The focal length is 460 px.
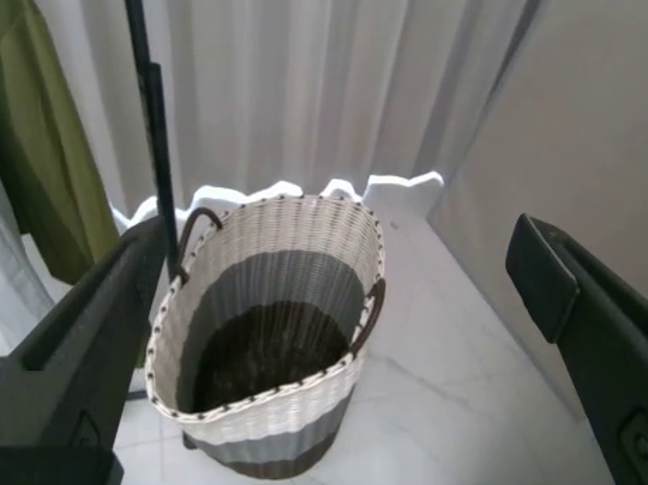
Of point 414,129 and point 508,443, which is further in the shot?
point 414,129

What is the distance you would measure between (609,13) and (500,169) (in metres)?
0.49

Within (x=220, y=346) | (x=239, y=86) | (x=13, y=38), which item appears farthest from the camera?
(x=239, y=86)

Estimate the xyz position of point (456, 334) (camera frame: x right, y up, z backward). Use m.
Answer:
(0.379, -0.264, -1.323)

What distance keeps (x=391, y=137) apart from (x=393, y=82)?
214mm

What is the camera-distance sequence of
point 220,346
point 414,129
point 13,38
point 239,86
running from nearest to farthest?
point 13,38 → point 220,346 → point 239,86 → point 414,129

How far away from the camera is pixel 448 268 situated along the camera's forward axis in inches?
60.55

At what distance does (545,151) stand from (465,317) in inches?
20.54

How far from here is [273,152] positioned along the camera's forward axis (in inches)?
60.20

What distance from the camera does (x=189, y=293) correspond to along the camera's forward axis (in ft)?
2.48

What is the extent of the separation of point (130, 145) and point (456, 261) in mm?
1128

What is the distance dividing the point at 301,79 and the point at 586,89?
0.75 meters

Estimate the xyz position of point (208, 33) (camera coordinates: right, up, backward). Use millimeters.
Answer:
(-305, 553, -1181)

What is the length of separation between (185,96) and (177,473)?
97.3cm

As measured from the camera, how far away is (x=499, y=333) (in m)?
1.36

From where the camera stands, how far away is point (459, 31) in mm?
1390

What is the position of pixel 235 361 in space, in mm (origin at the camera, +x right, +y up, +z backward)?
(-213, -284, -1082)

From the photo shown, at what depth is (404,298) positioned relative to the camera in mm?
1397

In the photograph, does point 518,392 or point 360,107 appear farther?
point 360,107

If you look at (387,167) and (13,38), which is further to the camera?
(387,167)

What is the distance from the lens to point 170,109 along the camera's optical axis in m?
1.29

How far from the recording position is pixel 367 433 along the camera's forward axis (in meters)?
1.06

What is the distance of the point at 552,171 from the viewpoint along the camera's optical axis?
124.2 cm
